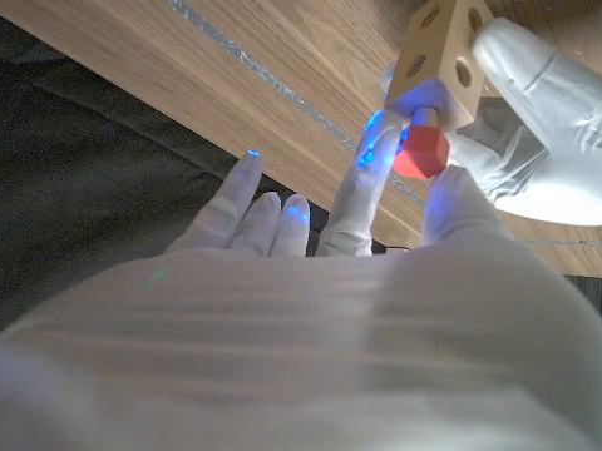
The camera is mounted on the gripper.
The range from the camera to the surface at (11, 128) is 15.7 inches.
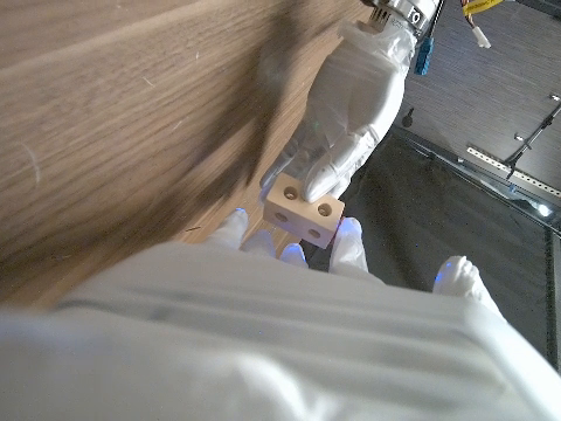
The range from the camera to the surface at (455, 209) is 35.7 inches.
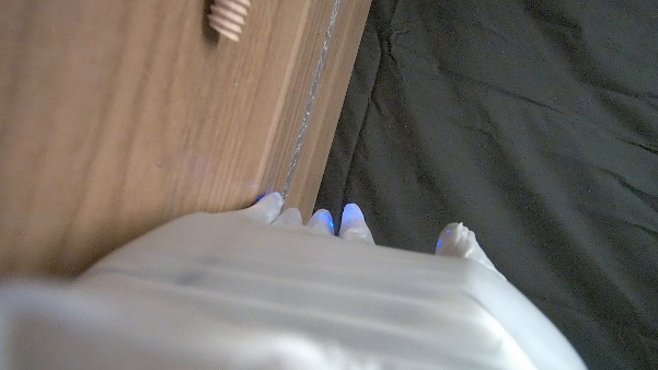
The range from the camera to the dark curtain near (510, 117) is 19.7 inches.
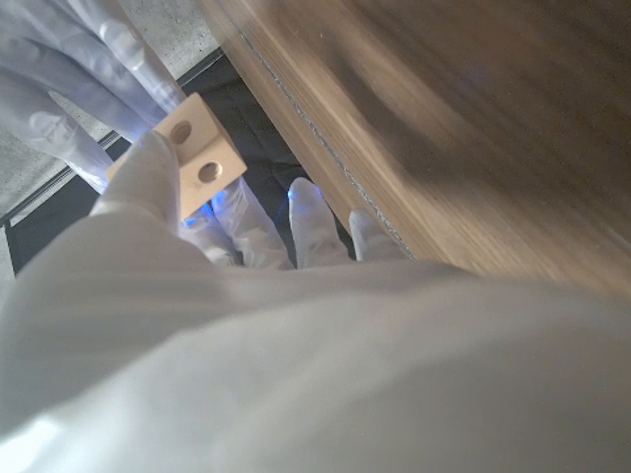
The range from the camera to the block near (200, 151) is 4.5 inches.
